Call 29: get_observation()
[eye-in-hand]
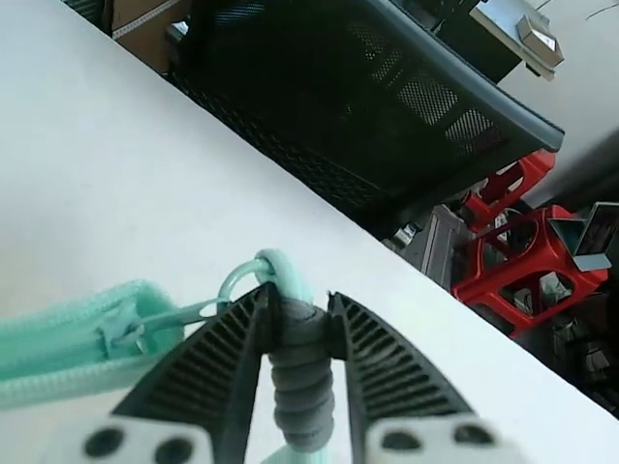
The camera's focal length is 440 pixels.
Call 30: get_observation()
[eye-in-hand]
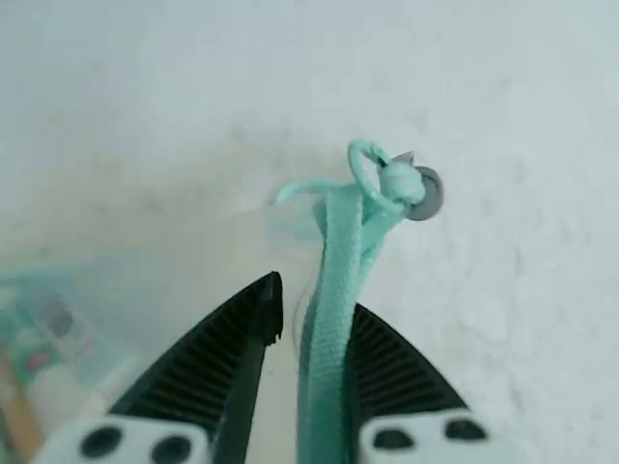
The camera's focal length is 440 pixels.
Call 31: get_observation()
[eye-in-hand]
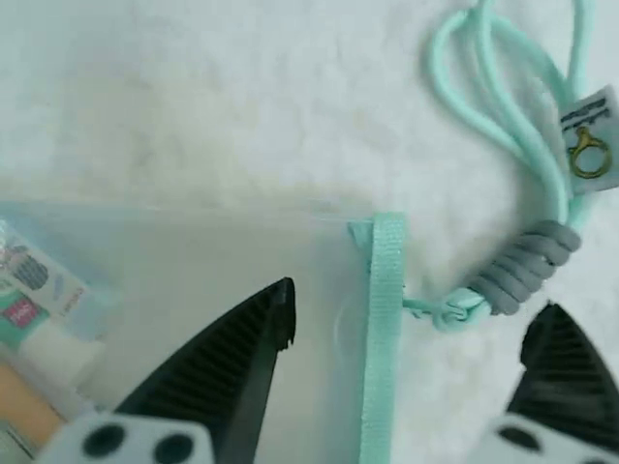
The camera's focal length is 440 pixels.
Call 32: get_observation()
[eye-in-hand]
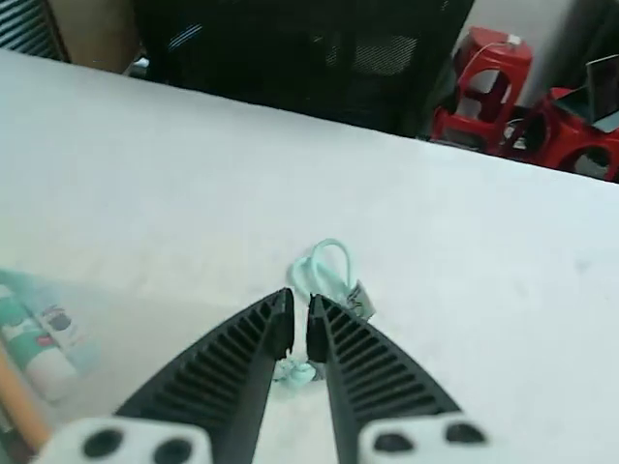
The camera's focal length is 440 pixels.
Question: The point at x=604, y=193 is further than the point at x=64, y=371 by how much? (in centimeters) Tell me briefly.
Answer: 24.7 cm.

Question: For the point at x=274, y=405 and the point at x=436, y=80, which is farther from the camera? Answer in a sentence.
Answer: I think the point at x=436, y=80.

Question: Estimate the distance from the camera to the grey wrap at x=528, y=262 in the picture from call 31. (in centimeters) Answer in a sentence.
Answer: It's 14.3 cm away.

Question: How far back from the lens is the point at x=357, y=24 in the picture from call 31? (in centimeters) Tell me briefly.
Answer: Maybe 16.2 cm.

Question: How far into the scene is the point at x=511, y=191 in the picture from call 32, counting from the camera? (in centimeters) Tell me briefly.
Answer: Looks like 46.4 cm.

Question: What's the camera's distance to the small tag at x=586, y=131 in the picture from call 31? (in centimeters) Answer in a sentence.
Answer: I'd estimate 13.6 cm.

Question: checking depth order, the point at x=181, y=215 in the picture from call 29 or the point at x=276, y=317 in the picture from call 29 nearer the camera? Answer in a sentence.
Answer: The point at x=276, y=317 in the picture from call 29 is closer to the camera.

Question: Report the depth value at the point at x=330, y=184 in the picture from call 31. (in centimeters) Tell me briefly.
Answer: Roughly 16.1 cm from the viewpoint.

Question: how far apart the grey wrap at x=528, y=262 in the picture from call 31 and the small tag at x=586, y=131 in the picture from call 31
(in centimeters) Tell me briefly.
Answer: roughly 4.5 cm

